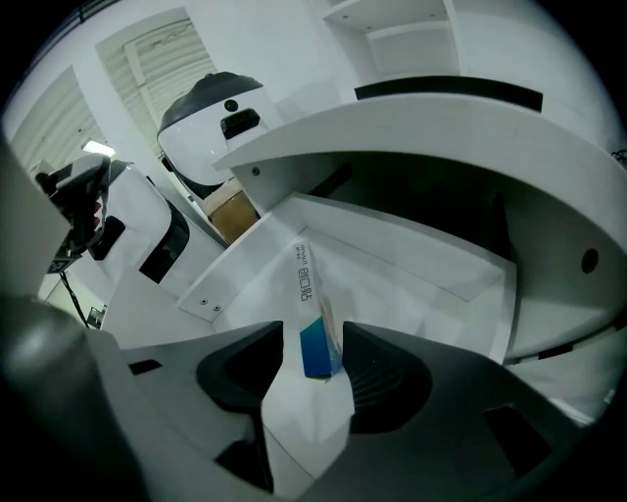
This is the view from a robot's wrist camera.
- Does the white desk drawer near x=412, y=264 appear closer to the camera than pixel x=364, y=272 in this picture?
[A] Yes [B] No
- A
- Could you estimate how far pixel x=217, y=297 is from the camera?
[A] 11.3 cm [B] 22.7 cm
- B
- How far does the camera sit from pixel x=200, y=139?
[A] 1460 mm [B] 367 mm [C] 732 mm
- B
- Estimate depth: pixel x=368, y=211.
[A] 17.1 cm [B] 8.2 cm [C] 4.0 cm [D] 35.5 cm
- A
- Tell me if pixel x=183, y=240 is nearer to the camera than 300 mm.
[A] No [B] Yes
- A
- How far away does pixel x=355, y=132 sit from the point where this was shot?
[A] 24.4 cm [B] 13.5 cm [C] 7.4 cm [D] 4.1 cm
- D
